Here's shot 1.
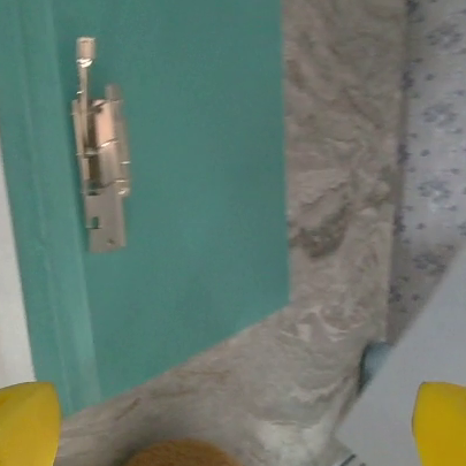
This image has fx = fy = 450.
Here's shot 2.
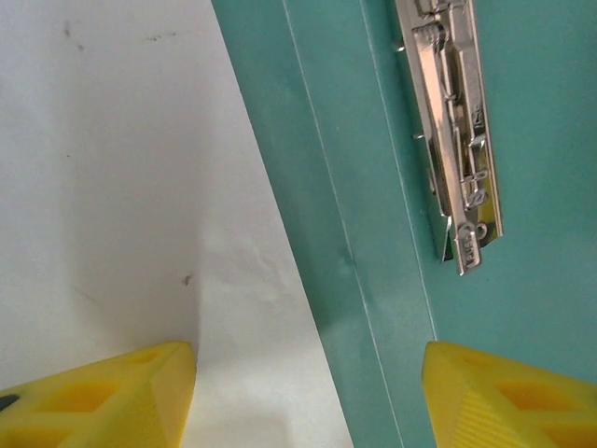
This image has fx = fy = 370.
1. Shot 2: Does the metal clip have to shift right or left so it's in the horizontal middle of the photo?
Left.
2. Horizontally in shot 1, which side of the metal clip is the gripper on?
Right.
